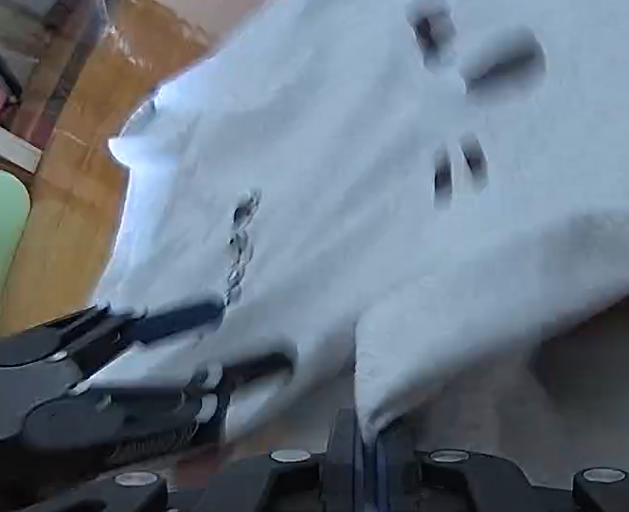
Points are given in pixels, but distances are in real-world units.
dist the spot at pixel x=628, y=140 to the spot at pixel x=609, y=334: 8 centimeters
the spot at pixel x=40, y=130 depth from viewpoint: 121 centimeters
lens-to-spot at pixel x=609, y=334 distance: 24 centimeters
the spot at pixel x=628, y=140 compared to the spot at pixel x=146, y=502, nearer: the spot at pixel x=146, y=502
